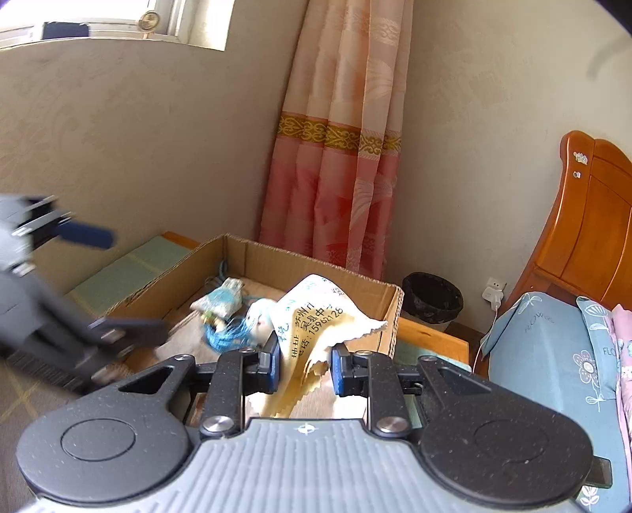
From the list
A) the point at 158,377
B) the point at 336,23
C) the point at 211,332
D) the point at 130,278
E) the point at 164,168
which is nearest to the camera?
the point at 158,377

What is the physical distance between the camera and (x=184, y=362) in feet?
0.301

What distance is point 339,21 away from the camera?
0.545 metres

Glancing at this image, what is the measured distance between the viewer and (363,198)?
2.522 ft

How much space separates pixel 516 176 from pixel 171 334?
1141mm

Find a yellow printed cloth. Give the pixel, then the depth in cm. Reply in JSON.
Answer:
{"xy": [316, 311], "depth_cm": 13.1}

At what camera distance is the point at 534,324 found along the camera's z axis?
2.192ft

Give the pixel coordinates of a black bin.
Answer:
[432,299]

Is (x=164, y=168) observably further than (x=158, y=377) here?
Yes

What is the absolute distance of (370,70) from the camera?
0.595m

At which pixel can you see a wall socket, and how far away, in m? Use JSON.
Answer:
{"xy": [493, 292], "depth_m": 1.033}

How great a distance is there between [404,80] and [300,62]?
29.7 cm

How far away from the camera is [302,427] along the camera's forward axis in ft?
0.200

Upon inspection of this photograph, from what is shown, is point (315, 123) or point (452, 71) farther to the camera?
point (452, 71)

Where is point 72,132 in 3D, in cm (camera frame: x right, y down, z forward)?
(-30.9, -18.2, 26.1)

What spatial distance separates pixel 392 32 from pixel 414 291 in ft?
3.003

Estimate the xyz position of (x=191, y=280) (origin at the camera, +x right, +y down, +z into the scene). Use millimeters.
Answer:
(-144, 13, 348)

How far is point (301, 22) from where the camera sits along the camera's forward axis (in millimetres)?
592

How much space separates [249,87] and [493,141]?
84.1 centimetres

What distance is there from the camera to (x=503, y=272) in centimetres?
100.7
